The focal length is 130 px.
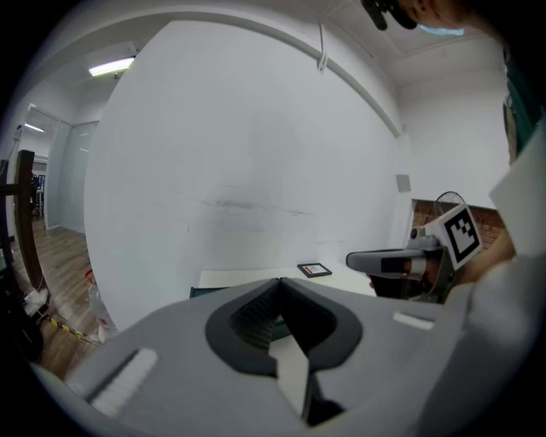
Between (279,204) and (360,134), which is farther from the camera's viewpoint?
(360,134)

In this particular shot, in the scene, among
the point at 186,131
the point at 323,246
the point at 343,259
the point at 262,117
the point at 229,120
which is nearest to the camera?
the point at 186,131

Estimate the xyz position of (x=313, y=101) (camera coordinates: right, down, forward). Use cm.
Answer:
(21.1, -63.1, 54.3)

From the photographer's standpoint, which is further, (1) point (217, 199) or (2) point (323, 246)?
(2) point (323, 246)

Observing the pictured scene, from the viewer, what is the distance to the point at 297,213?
59.9cm

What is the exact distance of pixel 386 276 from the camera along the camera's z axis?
0.12m

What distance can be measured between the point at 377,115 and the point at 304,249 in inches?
55.17

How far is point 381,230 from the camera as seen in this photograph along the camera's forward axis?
1.02m

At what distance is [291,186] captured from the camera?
1.857ft

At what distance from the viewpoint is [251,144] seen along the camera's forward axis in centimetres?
46.9

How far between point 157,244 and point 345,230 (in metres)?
0.97

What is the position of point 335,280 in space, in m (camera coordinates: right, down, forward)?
(0.295, 0.302, 0.552)

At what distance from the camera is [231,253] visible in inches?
19.88

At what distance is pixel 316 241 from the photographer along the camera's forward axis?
2.221ft

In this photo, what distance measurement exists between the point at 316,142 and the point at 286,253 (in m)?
0.58

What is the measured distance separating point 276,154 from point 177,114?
434mm

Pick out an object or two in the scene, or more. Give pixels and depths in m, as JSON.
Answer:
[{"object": "box", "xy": [199, 292], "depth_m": 0.262}]

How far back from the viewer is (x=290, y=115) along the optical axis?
1.668ft
